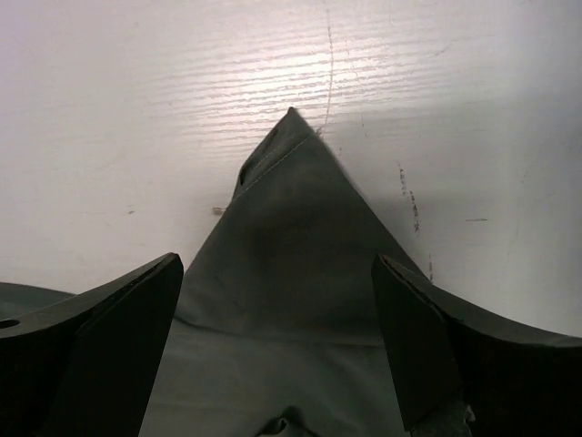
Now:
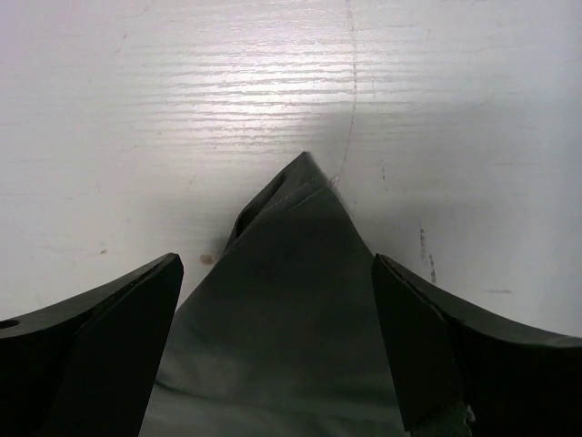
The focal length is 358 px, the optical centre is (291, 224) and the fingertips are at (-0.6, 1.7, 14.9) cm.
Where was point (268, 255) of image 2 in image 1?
[269, 201]
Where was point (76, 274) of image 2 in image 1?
[110, 233]
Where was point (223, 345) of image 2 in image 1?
[236, 286]
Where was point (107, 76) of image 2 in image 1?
[124, 61]
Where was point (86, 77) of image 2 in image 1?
[107, 63]
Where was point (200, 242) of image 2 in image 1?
[211, 196]
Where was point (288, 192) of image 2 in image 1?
[280, 142]
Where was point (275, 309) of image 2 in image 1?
[279, 250]
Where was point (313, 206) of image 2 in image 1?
[303, 152]
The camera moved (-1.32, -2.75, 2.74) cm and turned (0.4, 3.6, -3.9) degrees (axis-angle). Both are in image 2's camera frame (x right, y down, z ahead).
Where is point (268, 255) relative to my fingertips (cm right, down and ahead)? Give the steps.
Match in image 1: (269, 201)
Lens distortion: small
With the camera's turn undone = (269, 201) rotated by (-0.4, -3.6, 3.9) degrees = (248, 201)
Parallax in y = 201 − 255 = -54 px
Pixels from centre = 201 − 224 = -23 px
Depth = (focal length × move down − pixels from centre × move ahead) / parallax = (358 × (-2.75) − (-23) × 2.74) / (-54) = (-984.5 − (-63.02)) / (-54) = -921.48 / (-54) = 17.1 cm
Right of the camera = (x − centre x) × depth / focal length = (268 − 291) × 17.1 / 358 = -1.1 cm
Down from the camera = (y − centre y) × depth / focal length = (255 − 224) × 17.1 / 358 = 1.5 cm
Offset = (right, down, depth) − fingertips = (-1.1, 1.5, 17.1) − (-0.6, 1.7, 14.9) = (-0.5, -0.2, 2.2) cm
Between the fingers? maybe
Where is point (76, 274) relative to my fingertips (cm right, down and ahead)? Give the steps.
Match in image 1: (110, 233)
Lens distortion: small
With the camera's turn undone = (110, 233) rotated by (-0.4, -3.6, 3.9) degrees = (80, 222)
Parallax in y = 222 − 274 = -52 px
Pixels from centre = 222 − 224 = -2 px
Depth = (focal length × move down − pixels from centre × move ahead) / parallax = (358 × (-2.75) − (-2) × 2.74) / (-52) = (-984.5 − (-5.48)) / (-52) = -979.02 / (-52) = 18.8 cm
Right of the camera = (x − centre x) × depth / focal length = (76 − 291) × 18.8 / 358 = -11.3 cm
Down from the camera = (y − centre y) × depth / focal length = (274 − 224) × 18.8 / 358 = 2.6 cm
Offset = (right, down, depth) − fingertips = (-11.3, 2.6, 18.8) − (-0.6, 1.7, 14.9) = (-10.7, 0.9, 3.9) cm
Between the fingers? no
